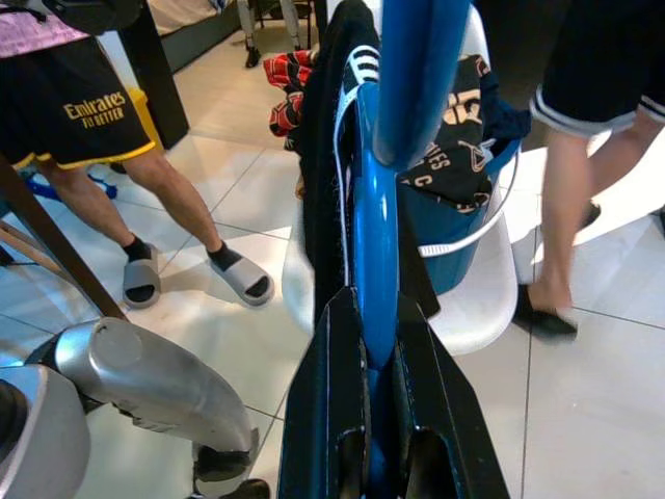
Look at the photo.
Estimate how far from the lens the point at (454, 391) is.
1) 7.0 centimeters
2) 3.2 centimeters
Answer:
1
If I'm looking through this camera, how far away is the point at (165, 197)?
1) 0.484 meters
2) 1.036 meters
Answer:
2
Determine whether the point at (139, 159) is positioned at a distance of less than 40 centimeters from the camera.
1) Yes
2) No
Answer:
2
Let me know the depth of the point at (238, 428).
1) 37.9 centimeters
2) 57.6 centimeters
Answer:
2
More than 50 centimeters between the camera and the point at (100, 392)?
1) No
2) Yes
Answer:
1
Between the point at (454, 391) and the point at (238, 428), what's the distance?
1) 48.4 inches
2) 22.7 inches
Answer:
2
